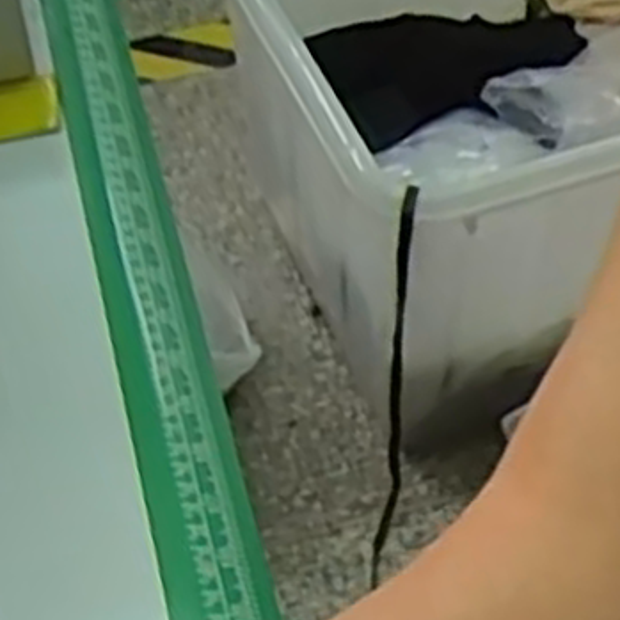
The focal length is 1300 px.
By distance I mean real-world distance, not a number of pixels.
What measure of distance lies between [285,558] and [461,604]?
3.843ft

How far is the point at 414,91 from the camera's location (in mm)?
1569

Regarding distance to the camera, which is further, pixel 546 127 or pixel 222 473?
pixel 546 127

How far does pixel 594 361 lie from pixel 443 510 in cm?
119.1

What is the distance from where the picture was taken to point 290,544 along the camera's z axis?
1395 millimetres

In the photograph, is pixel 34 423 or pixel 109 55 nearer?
pixel 34 423

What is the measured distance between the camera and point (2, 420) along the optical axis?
611 millimetres

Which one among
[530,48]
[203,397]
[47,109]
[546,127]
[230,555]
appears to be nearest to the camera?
[230,555]

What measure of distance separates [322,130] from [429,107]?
39.9cm

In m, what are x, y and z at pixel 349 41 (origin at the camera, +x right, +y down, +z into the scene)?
(0.050, -0.340, 1.640)

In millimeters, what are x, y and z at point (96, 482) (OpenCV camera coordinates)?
(-101, 82, 614)

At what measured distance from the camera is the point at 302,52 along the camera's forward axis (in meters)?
1.250

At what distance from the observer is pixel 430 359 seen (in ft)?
4.237

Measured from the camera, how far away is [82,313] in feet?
2.108

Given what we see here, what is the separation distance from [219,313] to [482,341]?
0.335 metres

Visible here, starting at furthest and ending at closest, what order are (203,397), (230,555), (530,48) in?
1. (530,48)
2. (203,397)
3. (230,555)

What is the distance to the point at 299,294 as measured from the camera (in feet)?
5.486

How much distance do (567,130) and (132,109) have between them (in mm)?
820

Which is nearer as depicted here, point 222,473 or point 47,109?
point 222,473

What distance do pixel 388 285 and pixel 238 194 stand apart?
0.698 m

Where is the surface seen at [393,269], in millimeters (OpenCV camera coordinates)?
(72, -35, 1117)

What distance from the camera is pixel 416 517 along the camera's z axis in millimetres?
1418

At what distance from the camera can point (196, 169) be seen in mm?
1851
